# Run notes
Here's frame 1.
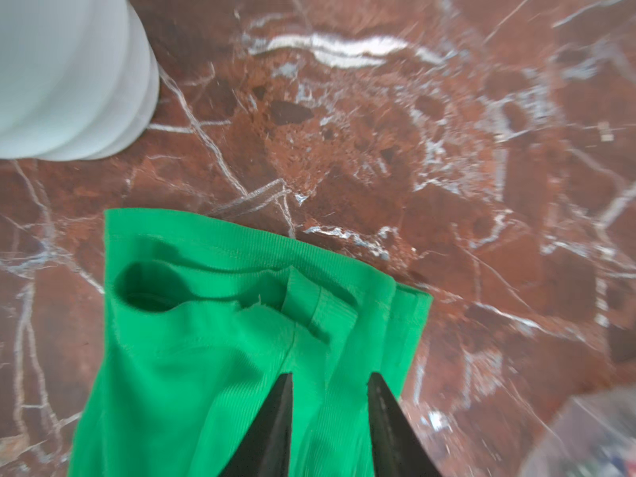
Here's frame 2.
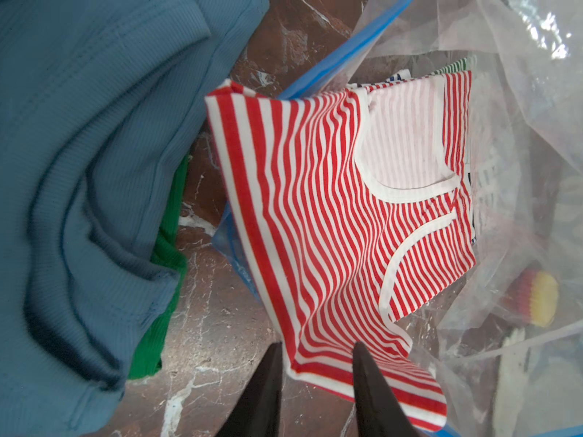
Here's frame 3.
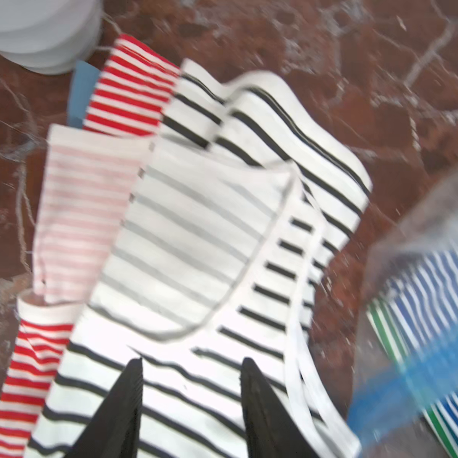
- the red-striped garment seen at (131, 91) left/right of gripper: left
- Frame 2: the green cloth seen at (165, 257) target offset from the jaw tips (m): left 0.085, up 0.007, forward 0.051
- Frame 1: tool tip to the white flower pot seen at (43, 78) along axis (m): 0.049
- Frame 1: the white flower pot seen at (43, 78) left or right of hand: left
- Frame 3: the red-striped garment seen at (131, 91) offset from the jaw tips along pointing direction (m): 0.151
